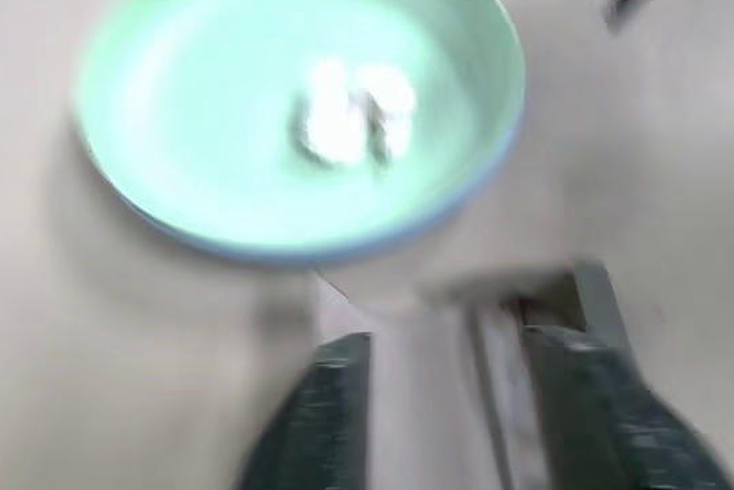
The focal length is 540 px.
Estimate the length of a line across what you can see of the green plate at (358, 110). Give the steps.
Actual span ≈ 18.3 cm
Endpoints: (77, 110), (520, 110)
Span in the image = 520 − 77 = 443 px
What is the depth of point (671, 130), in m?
0.24
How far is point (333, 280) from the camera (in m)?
0.21
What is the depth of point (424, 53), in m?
0.26
